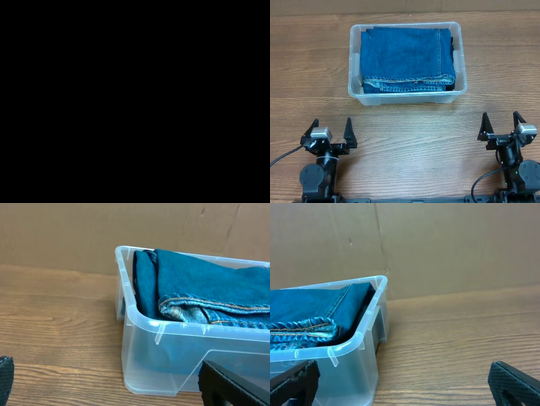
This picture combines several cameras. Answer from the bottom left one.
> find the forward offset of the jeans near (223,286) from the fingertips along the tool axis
I'd say 7.7 inches.
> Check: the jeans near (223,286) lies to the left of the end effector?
no
